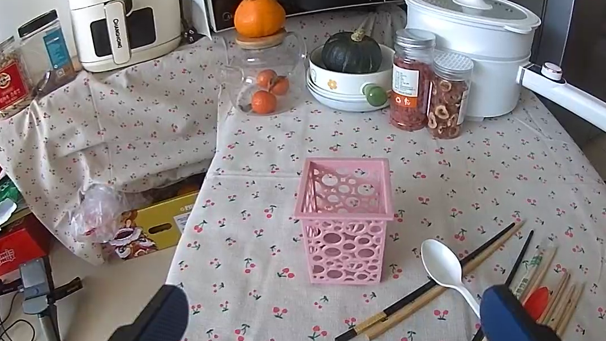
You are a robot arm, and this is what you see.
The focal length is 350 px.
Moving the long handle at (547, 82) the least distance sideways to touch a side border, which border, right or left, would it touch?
Right.
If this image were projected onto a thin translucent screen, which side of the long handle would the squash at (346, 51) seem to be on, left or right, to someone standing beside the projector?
Left.
